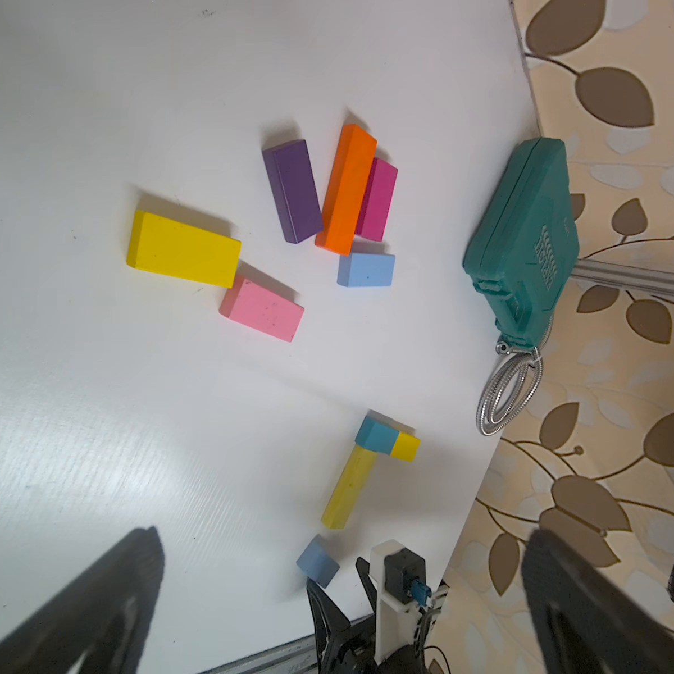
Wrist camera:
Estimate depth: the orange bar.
11.4 inches

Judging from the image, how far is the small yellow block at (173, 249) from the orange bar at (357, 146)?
6.2 inches

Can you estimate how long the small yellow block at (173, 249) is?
2.4 inches

